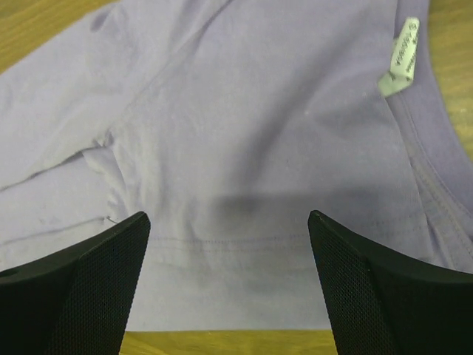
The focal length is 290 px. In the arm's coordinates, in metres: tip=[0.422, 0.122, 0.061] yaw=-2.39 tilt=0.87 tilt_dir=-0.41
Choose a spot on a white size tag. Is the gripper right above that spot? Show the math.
White size tag: at (397, 79)
Spot straight below the gripper: (258, 203)
Gap right in the picture ~ 0.078 m
Gap up in the picture ~ 0.071 m
Picture right, in the arm's axes = (cos(yaw), sin(yaw)) = (cos(-2.39), sin(-2.39)) = (-0.731, -0.683)
Picture up, in the arm's axes = (-sin(yaw), cos(yaw)) = (0.683, -0.731)
Move = gap right * picture right + gap up * picture up = 0.078 * (-0.731, -0.683) + 0.071 * (0.683, -0.731) = (-0.009, -0.105) m
Target = tip + move = (0.422, 0.122) + (-0.009, -0.105) = (0.413, 0.017) m
Length of the move = sqrt((-0.009)**2 + (-0.105)**2) = 0.105 m
Lined up (within 0.02 m)? 0.105 >= 0.02, so no
